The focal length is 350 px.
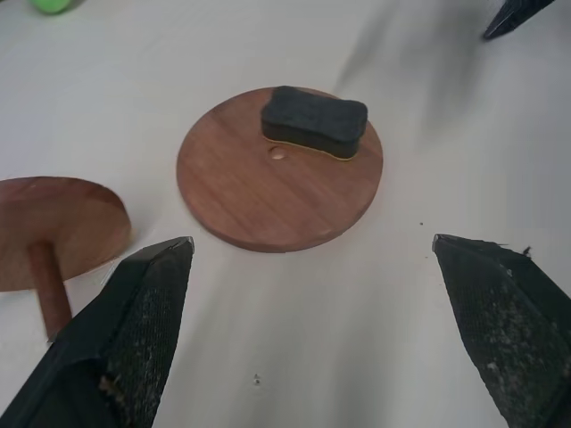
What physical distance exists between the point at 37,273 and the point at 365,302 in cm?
16.8

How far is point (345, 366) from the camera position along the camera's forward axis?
0.179 m

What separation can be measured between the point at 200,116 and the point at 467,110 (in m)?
0.205

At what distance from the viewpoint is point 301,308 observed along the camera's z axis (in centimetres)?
19.6

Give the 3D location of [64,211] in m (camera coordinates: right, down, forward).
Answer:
(-0.105, -0.002, 0.165)

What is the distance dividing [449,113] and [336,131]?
10.1 centimetres

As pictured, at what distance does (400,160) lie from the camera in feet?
0.801

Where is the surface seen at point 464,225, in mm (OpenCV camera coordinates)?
(109, 6, 215)

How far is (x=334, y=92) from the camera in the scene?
0.284m

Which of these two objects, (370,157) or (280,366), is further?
(370,157)

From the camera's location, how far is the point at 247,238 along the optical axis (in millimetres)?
210

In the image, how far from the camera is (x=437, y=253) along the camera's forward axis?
10.3 cm

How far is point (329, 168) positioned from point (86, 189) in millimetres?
142

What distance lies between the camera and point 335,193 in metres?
0.222

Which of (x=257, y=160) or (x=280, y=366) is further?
(x=257, y=160)

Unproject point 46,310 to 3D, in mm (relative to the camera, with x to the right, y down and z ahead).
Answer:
(-110, 44, 160)

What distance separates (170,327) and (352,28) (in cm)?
33.0

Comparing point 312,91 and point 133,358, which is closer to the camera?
point 133,358

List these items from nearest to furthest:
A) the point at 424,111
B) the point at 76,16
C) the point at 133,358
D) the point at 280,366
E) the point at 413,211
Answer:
the point at 133,358, the point at 280,366, the point at 413,211, the point at 424,111, the point at 76,16

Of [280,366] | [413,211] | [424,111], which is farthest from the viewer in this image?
[424,111]

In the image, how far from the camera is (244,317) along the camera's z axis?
19.6 centimetres

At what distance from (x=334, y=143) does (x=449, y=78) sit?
13.3 centimetres

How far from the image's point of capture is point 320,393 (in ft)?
0.570
